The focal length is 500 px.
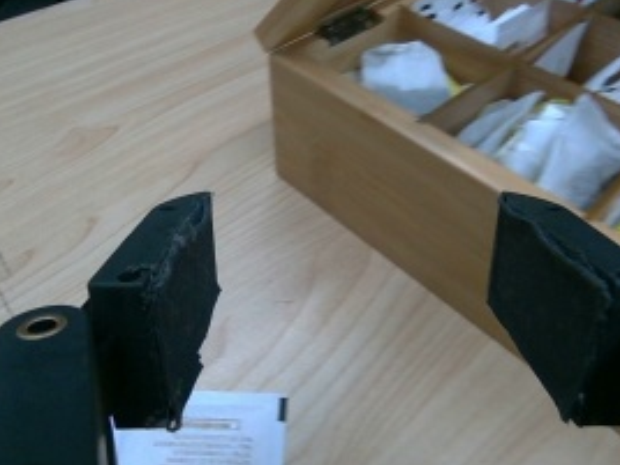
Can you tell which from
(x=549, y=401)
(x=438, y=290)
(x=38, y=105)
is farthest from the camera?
(x=38, y=105)

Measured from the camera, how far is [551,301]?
7.8 centimetres

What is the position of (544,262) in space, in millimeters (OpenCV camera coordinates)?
(38, 5, 80)

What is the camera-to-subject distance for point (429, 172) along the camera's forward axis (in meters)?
0.191

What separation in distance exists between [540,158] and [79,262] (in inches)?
8.34

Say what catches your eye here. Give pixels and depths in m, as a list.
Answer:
- tea packet (207, 456): 0.184 m

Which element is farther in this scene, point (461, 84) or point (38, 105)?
point (38, 105)

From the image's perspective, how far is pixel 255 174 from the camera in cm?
28.4

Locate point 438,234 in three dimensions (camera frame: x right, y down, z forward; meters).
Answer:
(0.053, 0.001, 0.206)

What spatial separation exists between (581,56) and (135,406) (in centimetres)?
28.3

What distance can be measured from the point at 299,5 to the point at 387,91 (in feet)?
0.184

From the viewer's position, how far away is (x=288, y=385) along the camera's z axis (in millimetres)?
202

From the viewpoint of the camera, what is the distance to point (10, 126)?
0.314 m

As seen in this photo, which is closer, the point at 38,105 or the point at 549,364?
the point at 549,364

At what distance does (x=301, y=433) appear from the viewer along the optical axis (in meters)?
0.189

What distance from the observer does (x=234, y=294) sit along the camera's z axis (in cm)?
23.1

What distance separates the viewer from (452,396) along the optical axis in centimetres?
19.8

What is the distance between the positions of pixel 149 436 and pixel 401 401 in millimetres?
98
